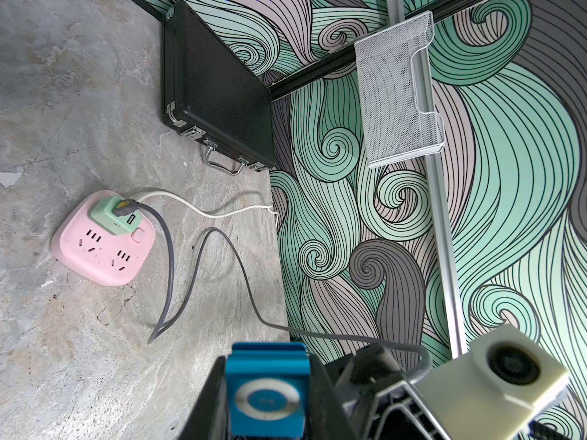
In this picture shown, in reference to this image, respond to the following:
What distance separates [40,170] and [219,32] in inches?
18.56

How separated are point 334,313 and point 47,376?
62.9cm

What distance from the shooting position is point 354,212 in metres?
0.703

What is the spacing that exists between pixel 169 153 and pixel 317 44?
18.99 inches

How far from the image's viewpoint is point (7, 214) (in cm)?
22.7

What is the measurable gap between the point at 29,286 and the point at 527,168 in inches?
33.06

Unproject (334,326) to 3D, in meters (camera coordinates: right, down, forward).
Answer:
(0.114, 0.289, 0.726)

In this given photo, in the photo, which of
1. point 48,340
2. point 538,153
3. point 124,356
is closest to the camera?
point 48,340

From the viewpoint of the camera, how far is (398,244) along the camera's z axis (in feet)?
2.160

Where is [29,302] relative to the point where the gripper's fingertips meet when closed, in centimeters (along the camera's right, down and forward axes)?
(-27.1, 3.0, 13.8)

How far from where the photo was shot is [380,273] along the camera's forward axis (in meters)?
0.676

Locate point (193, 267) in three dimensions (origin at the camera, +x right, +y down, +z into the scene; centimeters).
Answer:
(-18.4, 8.2, 43.4)

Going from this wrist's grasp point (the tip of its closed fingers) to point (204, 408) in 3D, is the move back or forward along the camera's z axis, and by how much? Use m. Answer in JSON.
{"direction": "back", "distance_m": 0.029}

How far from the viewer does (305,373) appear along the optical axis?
0.082 meters

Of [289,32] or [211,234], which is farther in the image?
[289,32]

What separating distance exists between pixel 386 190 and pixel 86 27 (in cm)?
65.8

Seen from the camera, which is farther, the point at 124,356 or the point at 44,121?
the point at 124,356

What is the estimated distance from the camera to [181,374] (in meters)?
0.380

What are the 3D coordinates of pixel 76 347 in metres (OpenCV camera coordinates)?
(-0.257, 0.141, 0.263)

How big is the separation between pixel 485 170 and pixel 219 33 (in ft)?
2.156

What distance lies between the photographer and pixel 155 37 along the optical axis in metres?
0.430

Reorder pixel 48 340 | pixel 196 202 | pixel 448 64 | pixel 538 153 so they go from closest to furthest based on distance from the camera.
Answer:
pixel 48 340
pixel 196 202
pixel 538 153
pixel 448 64

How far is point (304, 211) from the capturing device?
0.761 metres

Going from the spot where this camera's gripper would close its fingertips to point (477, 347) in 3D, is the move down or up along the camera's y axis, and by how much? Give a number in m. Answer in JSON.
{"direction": "down", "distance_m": 0.023}

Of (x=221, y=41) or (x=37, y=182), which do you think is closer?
(x=37, y=182)

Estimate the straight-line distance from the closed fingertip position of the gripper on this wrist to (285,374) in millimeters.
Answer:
15

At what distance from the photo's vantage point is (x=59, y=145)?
277mm
